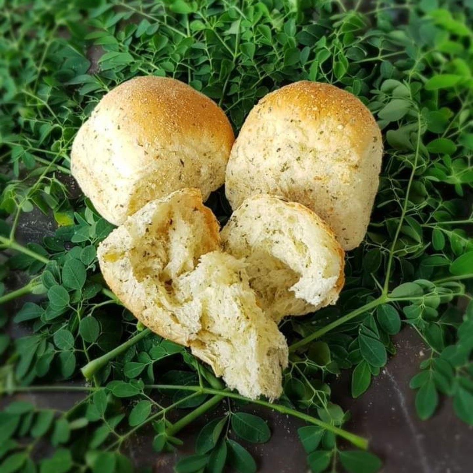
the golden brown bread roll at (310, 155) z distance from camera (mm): 369
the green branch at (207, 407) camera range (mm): 364
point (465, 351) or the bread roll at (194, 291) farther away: bread roll at (194, 291)
